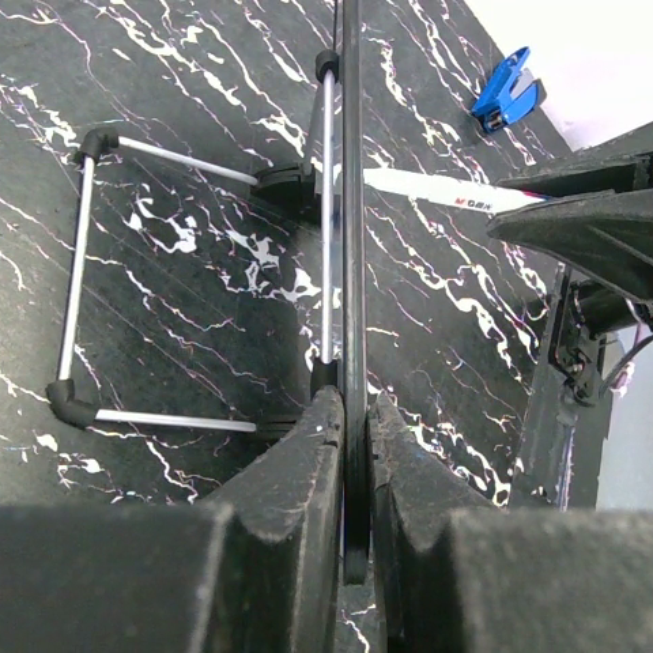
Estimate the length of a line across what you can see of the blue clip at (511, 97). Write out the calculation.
Real span ≈ 6.2 cm
Opposite edges: (494, 71), (524, 116)
Apparent span = √((524 − 494)² + (116 − 71)²) = 54 px
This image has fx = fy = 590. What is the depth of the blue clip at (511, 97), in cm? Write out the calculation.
Distance = focal length × real span ÷ apparent span = 590 × 6.2 ÷ 54 = 67.7 cm
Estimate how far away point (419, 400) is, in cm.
43.1
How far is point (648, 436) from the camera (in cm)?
67.9
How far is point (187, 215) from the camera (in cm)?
34.0
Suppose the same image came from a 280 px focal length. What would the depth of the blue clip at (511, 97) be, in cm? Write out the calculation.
Distance = focal length × real span ÷ apparent span = 280 × 6.2 ÷ 54 = 32.1 cm
